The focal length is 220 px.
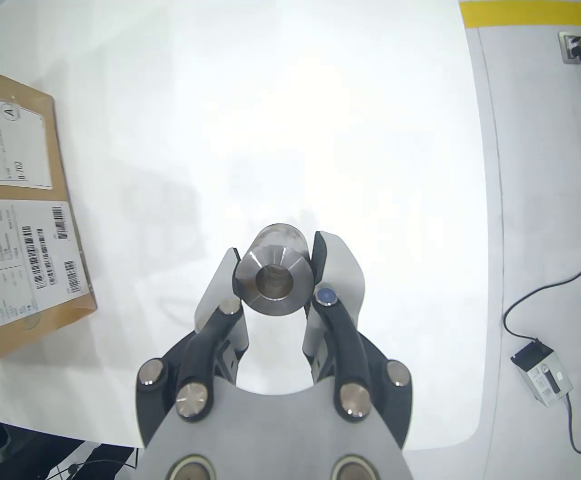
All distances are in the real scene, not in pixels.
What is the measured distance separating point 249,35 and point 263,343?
0.28 m

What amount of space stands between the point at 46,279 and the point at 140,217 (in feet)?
0.34

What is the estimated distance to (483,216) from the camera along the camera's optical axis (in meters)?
0.18

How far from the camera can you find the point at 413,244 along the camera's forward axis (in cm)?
18.6

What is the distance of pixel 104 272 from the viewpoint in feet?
0.75

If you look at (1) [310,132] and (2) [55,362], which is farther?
(2) [55,362]

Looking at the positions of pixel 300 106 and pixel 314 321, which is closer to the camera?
pixel 314 321

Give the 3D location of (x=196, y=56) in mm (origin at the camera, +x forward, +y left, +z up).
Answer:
(181, 78, 157)

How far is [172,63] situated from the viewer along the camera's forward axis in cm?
18.4

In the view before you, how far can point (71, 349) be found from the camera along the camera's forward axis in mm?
252

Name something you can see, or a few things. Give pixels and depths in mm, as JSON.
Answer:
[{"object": "short steel cylinder", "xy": [276, 275], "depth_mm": 105}]

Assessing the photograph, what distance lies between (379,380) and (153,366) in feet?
0.23

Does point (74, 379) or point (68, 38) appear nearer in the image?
point (68, 38)

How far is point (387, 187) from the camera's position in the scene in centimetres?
18.1

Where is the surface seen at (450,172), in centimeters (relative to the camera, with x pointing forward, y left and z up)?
(17.4, -13.6, 5.3)

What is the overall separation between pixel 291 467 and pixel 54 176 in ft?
0.99

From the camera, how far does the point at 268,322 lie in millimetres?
215

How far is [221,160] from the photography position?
19.3cm
